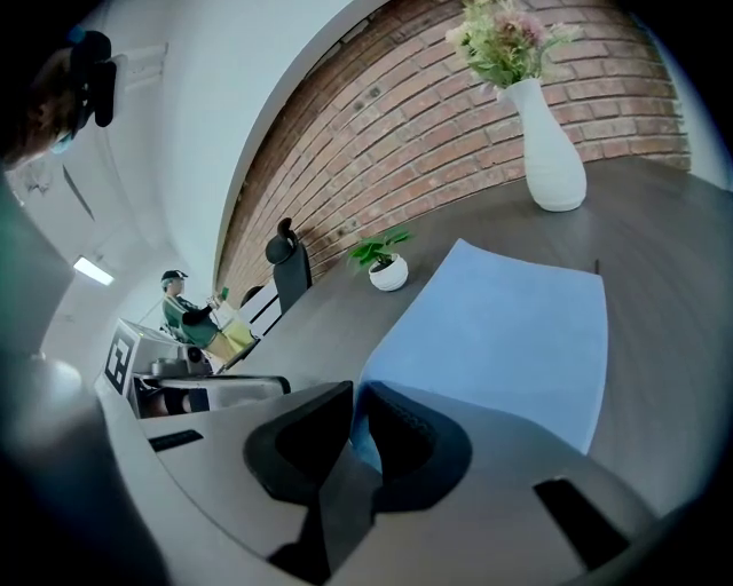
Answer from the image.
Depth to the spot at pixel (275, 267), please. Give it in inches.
36.6 inches
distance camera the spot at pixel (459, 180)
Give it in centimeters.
43.2 centimeters
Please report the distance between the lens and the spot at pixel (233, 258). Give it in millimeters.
1449 millimeters
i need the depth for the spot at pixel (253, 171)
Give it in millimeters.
702 millimeters
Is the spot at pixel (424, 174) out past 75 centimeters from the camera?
no
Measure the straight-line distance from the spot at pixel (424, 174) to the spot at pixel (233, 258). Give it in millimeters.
1801 millimeters
